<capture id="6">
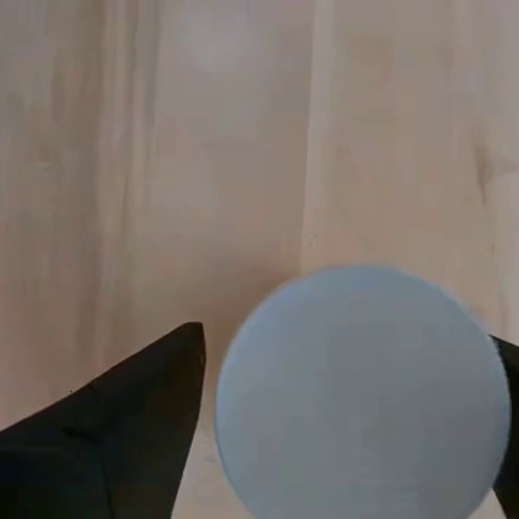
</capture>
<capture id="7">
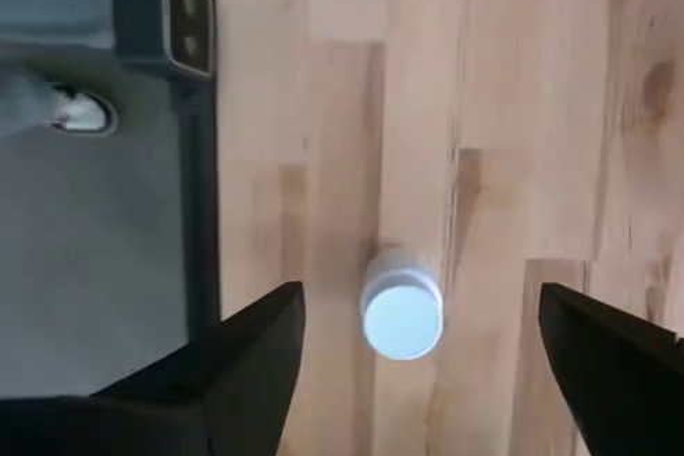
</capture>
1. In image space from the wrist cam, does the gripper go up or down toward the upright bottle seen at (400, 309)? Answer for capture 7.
Go down to aim at the upright bottle seen at (400, 309).
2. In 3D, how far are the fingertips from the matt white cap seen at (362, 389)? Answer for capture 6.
Estimated at 0.041 meters.
